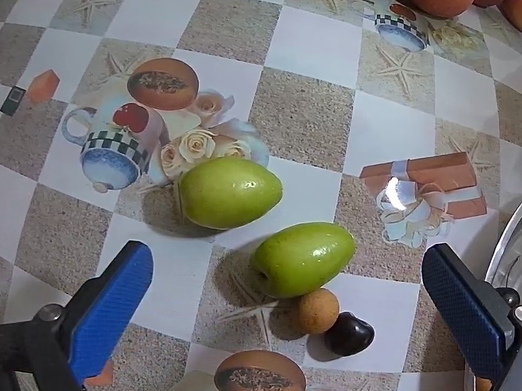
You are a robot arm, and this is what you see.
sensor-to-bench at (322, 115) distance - 9 in.
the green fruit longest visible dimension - 2 in.
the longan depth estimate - 6 in.
